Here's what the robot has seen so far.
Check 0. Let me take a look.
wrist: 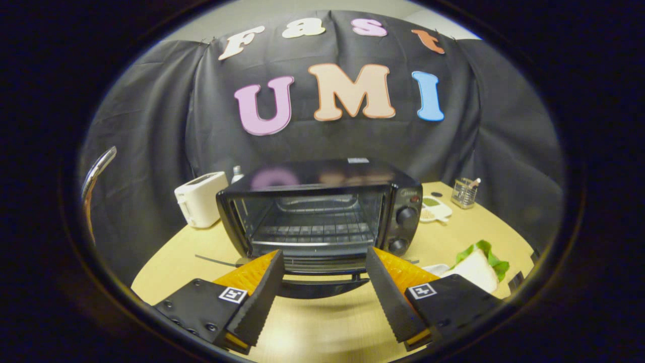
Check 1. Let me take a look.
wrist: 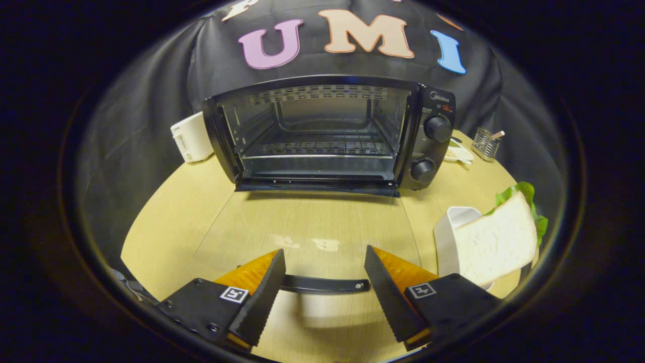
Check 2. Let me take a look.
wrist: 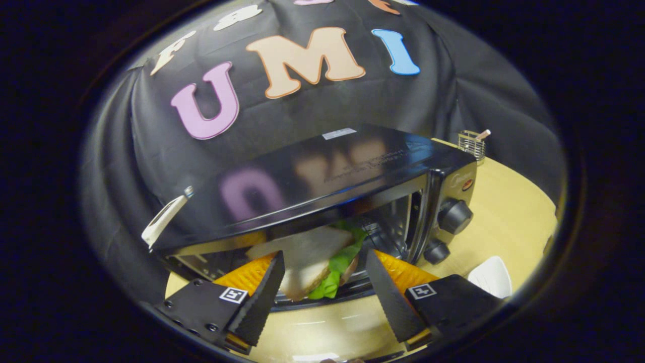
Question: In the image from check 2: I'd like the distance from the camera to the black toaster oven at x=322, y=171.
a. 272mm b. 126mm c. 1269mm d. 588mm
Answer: b

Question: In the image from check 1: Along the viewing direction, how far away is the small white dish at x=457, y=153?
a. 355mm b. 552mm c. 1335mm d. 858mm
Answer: a

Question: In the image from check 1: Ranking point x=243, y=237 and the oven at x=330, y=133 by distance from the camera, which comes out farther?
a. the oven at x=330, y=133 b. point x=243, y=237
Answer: a

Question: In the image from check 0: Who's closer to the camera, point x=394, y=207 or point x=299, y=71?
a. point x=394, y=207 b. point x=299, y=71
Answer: a

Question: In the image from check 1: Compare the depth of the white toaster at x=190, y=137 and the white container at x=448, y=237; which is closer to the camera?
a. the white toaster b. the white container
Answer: b

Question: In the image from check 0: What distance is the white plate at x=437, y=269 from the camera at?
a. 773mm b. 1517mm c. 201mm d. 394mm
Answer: c

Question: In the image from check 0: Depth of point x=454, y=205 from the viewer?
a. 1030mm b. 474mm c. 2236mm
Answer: b

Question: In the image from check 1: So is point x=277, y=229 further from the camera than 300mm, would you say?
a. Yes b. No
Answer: b

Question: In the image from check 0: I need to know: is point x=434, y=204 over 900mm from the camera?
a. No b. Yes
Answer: a

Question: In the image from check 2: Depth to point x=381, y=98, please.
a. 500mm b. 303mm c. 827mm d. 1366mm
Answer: a

